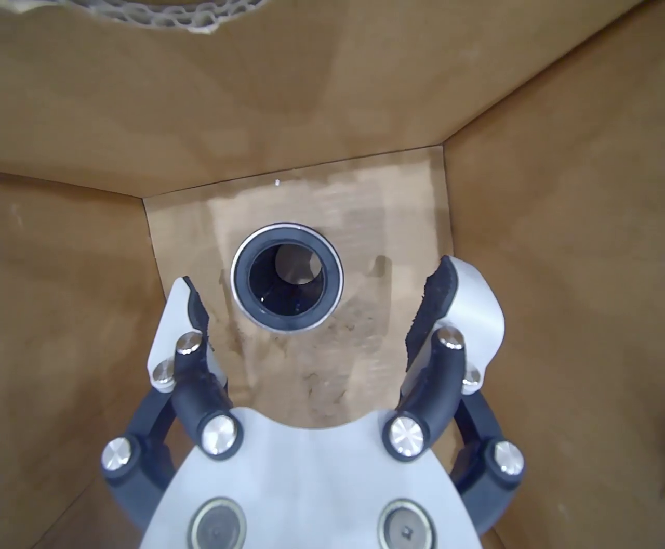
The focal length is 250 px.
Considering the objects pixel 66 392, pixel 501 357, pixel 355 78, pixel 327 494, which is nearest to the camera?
pixel 327 494

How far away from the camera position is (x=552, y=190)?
0.303ft

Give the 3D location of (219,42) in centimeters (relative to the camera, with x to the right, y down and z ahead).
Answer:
(-2.3, -5.1, 5.3)

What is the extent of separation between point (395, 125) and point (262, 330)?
159mm

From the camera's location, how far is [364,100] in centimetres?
9.1

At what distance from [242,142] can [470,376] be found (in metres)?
0.130

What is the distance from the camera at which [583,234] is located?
0.082m

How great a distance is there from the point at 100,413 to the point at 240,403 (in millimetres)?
97

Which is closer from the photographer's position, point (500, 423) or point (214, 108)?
point (214, 108)

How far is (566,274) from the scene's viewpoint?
0.301ft

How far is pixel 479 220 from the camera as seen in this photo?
14.3cm

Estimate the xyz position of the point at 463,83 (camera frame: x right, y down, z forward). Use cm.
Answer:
(5.3, -6.8, 8.7)

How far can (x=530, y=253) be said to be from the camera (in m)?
0.109

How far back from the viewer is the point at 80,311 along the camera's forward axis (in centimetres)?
11.5

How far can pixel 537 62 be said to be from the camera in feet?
0.249

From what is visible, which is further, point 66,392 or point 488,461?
point 66,392

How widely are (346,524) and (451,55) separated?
12.2cm
